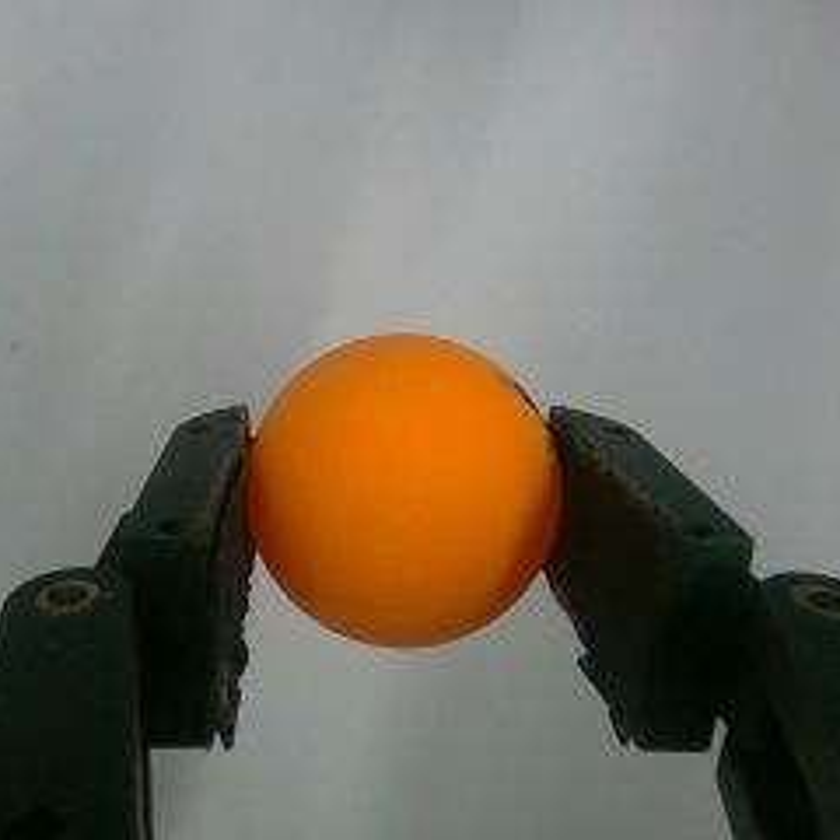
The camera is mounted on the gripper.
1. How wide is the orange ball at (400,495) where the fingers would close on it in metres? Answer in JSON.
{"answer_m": 0.034}
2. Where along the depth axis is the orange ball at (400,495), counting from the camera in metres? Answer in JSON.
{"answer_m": 0.076}
